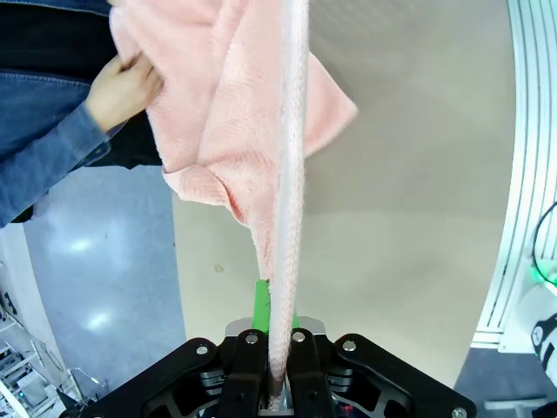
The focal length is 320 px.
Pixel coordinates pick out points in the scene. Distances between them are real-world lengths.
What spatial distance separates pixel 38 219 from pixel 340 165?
9.642ft

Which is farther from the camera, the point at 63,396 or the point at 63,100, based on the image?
the point at 63,396

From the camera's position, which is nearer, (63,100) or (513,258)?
(63,100)

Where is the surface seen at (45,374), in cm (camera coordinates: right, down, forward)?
(-343.6, 236.8, 331.9)

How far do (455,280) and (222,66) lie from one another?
499mm

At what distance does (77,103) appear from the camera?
15.87 inches

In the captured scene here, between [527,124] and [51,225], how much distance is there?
3038 millimetres

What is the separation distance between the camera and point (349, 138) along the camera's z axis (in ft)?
1.53

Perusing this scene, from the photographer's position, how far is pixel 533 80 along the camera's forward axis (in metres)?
0.44

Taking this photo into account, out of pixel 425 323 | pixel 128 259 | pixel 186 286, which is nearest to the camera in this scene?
pixel 425 323

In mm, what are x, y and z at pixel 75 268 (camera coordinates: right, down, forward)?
(-1697, 458, 2243)

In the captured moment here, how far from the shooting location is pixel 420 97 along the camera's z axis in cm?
41.4

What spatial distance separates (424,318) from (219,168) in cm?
42.8

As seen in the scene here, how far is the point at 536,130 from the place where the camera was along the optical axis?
46.1 centimetres

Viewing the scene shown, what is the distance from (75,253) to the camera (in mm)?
2191

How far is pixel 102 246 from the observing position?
2.03m

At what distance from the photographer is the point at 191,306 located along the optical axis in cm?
65.5

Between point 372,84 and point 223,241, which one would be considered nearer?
point 372,84

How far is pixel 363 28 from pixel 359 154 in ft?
0.66

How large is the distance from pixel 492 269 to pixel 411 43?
0.38 meters

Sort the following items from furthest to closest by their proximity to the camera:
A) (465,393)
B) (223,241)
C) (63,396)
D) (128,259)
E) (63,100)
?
(63,396) > (128,259) > (465,393) > (223,241) > (63,100)

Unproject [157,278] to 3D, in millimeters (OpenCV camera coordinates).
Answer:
(-767, 411, 1897)

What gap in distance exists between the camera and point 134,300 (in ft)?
6.70
